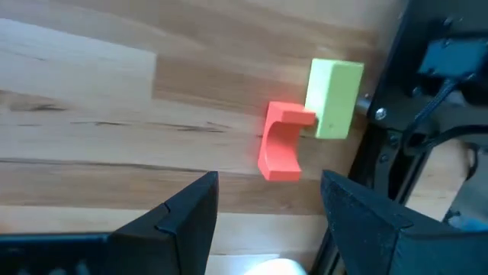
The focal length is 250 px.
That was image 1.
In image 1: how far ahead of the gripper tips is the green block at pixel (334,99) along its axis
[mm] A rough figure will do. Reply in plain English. 97 millimeters more.
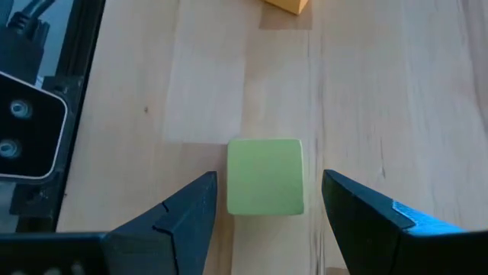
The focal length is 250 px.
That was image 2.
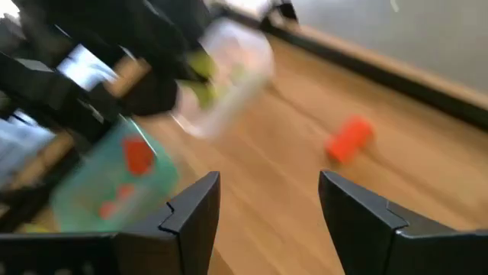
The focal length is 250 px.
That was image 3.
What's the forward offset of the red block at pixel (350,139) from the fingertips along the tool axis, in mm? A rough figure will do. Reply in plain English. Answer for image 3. The red block at pixel (350,139) is 203 millimeters ahead.
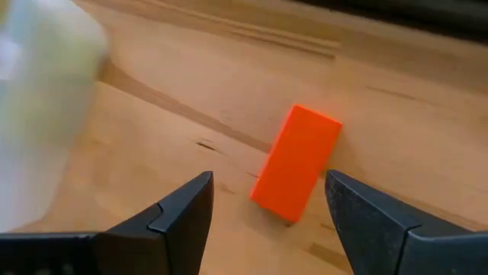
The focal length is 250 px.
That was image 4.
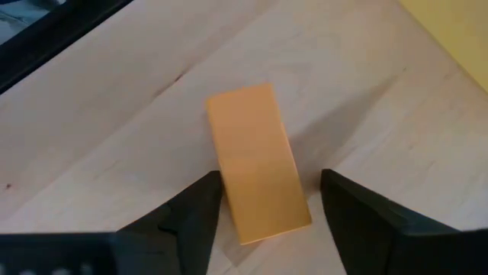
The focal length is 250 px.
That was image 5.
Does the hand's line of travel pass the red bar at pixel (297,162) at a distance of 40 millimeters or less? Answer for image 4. yes
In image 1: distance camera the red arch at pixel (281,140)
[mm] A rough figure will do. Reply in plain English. I'd say 216 millimeters.
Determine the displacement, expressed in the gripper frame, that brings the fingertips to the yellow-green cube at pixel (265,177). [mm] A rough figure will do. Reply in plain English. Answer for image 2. The fingertips need to go 4 millimeters to the left, 6 millimeters up and 9 millimeters back.
